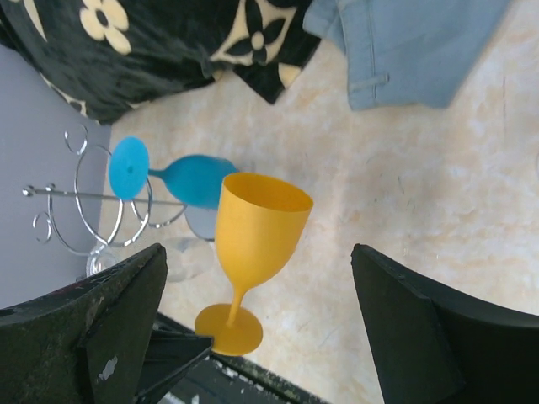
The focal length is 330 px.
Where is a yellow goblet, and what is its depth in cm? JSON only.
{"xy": [263, 214], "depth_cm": 25.6}
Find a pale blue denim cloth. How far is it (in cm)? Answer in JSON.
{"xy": [413, 50], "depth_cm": 41.7}
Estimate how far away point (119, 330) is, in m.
0.098
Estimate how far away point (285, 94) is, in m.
0.552
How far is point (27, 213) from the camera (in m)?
0.777
